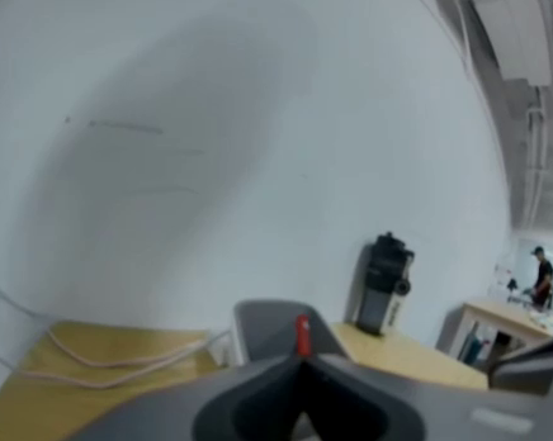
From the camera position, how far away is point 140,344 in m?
0.17

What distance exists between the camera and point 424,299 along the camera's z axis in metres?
0.51

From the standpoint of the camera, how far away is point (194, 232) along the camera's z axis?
229mm

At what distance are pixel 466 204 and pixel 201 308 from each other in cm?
108.2

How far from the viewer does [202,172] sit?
0.23 meters

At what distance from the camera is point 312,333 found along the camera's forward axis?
15.7 cm

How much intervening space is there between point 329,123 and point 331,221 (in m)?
0.16

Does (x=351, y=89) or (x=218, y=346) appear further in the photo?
(x=351, y=89)

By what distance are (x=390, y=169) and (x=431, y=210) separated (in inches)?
10.08

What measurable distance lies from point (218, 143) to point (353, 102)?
0.26 meters

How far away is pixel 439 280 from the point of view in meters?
0.56

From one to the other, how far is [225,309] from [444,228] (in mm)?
737

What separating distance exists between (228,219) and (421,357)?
388 mm

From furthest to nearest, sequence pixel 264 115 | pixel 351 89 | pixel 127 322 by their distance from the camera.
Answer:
1. pixel 351 89
2. pixel 264 115
3. pixel 127 322

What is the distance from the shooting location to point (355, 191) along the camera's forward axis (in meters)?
0.34

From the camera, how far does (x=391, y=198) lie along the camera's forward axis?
38.3 centimetres

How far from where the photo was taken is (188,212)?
0.23m

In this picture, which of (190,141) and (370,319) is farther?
(370,319)

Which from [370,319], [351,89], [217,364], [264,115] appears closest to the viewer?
[217,364]

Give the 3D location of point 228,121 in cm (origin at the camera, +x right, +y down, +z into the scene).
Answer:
(-6.2, -12.9, 24.2)

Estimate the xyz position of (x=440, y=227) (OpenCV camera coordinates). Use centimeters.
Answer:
(55.2, -0.1, 51.9)

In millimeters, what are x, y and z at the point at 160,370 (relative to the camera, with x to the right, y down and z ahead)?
(-123, 142, 141)
